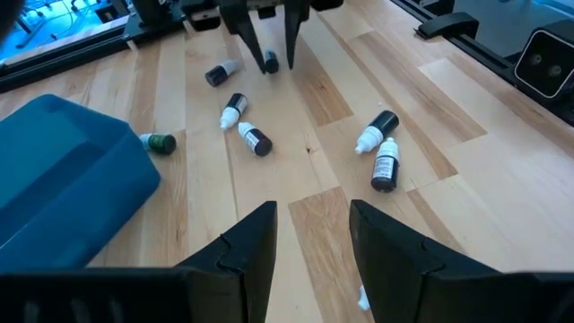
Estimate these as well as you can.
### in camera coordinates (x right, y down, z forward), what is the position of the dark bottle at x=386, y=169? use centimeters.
(7.3, 0.4, 21.8)

